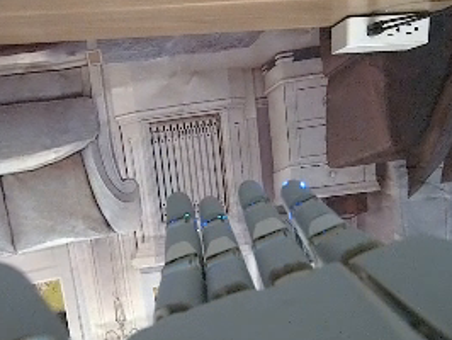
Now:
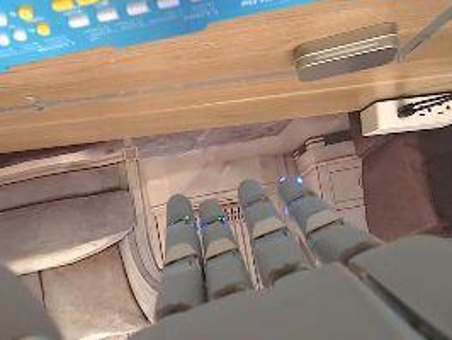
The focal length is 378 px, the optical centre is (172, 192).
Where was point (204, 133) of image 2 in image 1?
[172, 40]
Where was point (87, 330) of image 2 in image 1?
[50, 235]
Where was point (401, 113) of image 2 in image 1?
[371, 31]
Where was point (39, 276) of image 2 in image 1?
[0, 181]
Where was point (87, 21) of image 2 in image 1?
out of view
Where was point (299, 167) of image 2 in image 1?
[267, 82]
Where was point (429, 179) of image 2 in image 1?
[388, 101]
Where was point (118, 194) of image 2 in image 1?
[80, 101]
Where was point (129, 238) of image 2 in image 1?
[93, 147]
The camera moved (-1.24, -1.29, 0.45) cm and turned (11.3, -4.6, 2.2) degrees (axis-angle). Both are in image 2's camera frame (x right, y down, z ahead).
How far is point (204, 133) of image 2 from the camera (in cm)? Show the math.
Match in image 1: (172, 40)
Lens distortion: small, but non-square pixels can throw off triangulation
Estimated depth ≈ 74.9 cm
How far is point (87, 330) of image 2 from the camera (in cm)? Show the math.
Match in image 1: (50, 235)
Lens distortion: small, but non-square pixels can throw off triangulation
Estimated depth ≈ 74.6 cm
